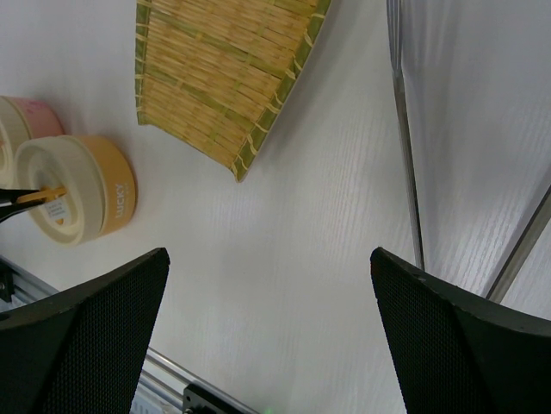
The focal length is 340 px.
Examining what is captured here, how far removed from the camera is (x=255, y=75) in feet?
0.843

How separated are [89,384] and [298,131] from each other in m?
0.222

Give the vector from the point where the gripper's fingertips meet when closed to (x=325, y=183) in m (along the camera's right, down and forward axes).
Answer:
(0.043, -0.041, 0.120)

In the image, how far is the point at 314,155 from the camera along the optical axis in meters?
0.268

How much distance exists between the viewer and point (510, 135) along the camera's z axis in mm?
204

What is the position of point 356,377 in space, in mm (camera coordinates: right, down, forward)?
(72, 148, 297)

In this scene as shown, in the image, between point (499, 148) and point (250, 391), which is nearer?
point (499, 148)

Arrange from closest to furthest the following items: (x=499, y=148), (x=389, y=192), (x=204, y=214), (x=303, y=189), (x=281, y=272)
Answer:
(x=499, y=148) → (x=389, y=192) → (x=303, y=189) → (x=281, y=272) → (x=204, y=214)

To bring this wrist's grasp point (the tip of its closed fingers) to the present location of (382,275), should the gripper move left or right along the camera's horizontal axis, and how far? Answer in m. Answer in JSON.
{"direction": "right", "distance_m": 0.046}

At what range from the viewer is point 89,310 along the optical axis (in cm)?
8.7

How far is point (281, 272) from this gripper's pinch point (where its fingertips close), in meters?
0.165

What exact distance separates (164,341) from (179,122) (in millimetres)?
276

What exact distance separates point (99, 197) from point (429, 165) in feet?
0.990

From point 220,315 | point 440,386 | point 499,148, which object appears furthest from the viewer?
point 220,315

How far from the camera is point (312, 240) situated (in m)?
0.286

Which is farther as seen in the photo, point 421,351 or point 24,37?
point 24,37

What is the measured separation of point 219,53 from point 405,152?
0.167 metres

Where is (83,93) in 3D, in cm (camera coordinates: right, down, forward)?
(-22.0, -13.3, 38.3)

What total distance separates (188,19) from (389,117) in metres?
0.183

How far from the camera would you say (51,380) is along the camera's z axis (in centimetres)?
7.3

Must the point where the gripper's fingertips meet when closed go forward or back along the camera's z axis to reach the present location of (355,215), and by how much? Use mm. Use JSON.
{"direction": "forward", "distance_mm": 114}

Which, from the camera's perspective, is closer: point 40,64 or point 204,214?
point 204,214

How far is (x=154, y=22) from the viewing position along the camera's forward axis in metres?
0.279

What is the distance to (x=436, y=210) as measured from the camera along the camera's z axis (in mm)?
234

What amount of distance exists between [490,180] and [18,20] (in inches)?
21.18

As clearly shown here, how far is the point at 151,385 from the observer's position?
0.449 m

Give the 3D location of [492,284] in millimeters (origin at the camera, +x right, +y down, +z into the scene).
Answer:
(147, 50, 226)
